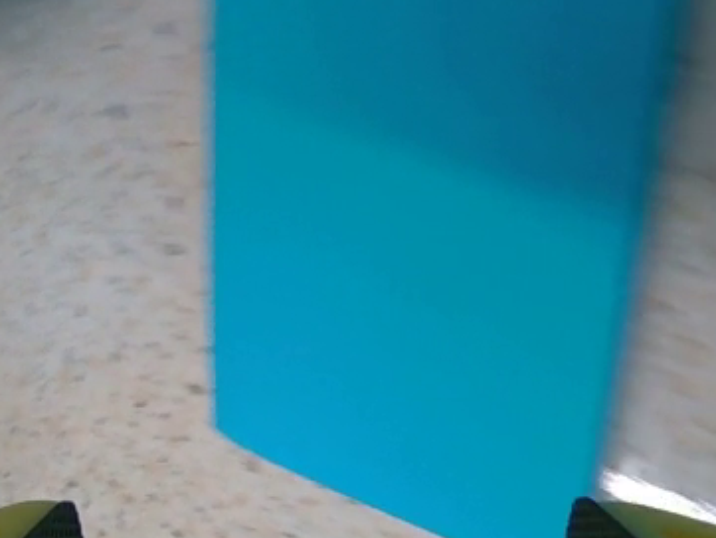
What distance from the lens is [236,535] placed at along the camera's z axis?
0.203m

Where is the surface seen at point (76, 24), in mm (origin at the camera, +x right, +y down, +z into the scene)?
(-74, -64, 197)

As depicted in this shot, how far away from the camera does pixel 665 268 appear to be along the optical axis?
0.441 ft

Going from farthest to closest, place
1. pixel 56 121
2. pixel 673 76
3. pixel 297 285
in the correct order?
1. pixel 56 121
2. pixel 297 285
3. pixel 673 76

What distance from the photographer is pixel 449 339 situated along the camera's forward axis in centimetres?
15.8

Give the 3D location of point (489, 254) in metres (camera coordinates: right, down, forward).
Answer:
(0.025, -0.003, 0.150)

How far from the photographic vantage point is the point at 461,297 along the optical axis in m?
0.155

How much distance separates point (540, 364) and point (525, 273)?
18 millimetres

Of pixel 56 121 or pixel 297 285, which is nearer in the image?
pixel 297 285

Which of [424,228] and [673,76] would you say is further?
[424,228]

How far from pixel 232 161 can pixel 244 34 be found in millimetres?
29

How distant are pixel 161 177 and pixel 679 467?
132 millimetres

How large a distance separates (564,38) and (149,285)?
0.122 meters

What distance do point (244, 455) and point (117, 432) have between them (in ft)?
0.156

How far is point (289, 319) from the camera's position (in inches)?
7.05

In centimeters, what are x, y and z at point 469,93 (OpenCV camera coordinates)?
(2.1, -3.3, 14.5)

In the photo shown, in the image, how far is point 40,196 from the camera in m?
0.219

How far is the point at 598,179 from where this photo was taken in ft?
0.448

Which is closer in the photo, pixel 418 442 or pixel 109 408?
pixel 418 442

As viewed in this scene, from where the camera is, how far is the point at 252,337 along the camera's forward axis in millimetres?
186

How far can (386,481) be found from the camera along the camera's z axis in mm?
174

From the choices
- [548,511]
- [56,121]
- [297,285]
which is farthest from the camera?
[56,121]

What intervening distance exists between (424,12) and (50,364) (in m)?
0.157
